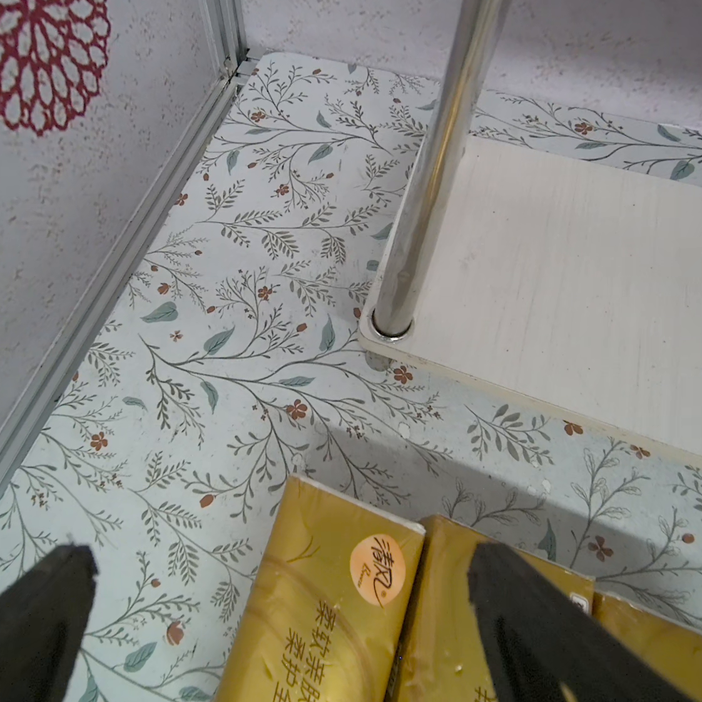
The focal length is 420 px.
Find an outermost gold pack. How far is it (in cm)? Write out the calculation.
Position in the image: (318, 630)
Opposite edges: (251, 590), (397, 638)
Size in the image = sqrt((397 - 251)**2 + (638 - 590)**2) = 154 px
Actual size ~ 7.7 cm
Depth = focal length * actual size / size in the image = 420 * 7.7 / 154 = 21.0 cm
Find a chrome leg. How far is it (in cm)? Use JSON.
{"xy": [402, 271], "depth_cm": 22.3}
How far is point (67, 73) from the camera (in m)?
0.36
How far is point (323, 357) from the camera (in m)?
0.35
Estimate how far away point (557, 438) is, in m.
0.31
